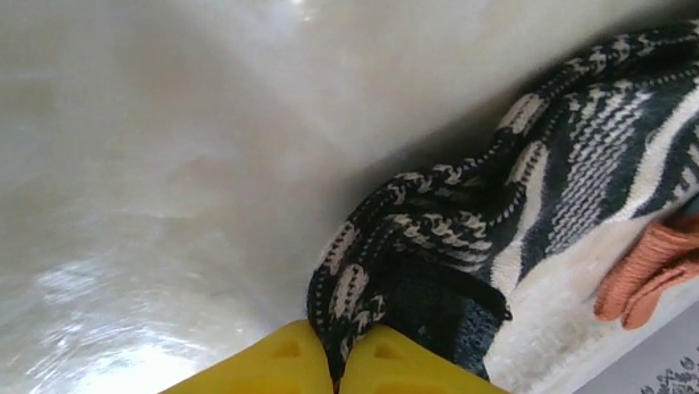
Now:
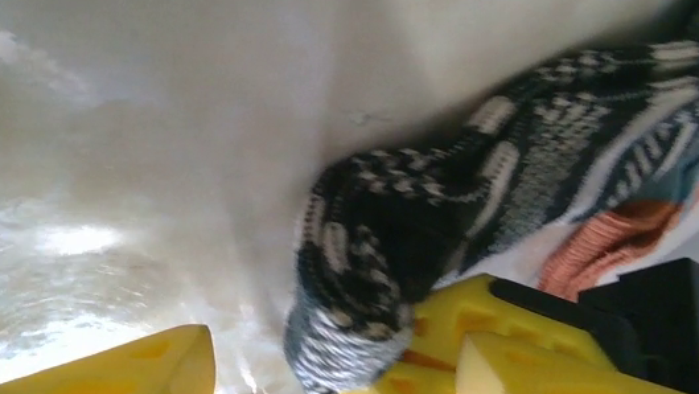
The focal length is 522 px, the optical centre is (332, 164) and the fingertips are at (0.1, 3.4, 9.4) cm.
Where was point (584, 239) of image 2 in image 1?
[640, 256]
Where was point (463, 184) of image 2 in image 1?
[497, 199]
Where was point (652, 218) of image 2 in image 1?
out of view
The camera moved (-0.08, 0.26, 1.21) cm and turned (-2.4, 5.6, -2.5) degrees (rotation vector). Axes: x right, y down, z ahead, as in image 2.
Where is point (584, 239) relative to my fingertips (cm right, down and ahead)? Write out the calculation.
In image 1: (640, 256)
Lens distortion: small
Corrected for the turn = (640, 256) rotated by (2.4, -5.6, 2.5) degrees = (570, 241)
Disparity in x = 570 − 584 = -14 px
Pixels from centre = 570 − 332 = 238 px
Depth = (focal length × move right − pixels from centre × move ahead) / disparity = (522 × (-0.08) − 238 × 1.21) / (-14) = (-41.76 − 287.98) / (-14) = -329.74 / (-14) = 23.6 cm
Right of the camera = (x − centre x) × depth / focal length = (584 − 332) × 23.6 / 522 = 11.4 cm
Down from the camera = (y − centre y) × depth / focal length = (239 − 164) × 23.6 / 522 = 3.4 cm
Offset = (right, down, depth) − fingertips = (11.4, 3.4, 23.6) − (0.1, 3.4, 9.4) = (11.3, 0.0, 14.2) cm
Would the fingertips close on that exact spot? no
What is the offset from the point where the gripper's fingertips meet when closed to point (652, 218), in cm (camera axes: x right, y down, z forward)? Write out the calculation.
In image 1: out of view, so can't triangulate
Estimated depth ≈ 22.7 cm
Right of the camera ≈ 14.1 cm
Down from the camera ≈ 2.4 cm
Offset = (right, down, depth) − fingertips = (14.1, 2.4, 22.7) − (0.1, 3.4, 9.4) = (14.0, -1.0, 13.3) cm
Would the fingertips close on that exact spot? no
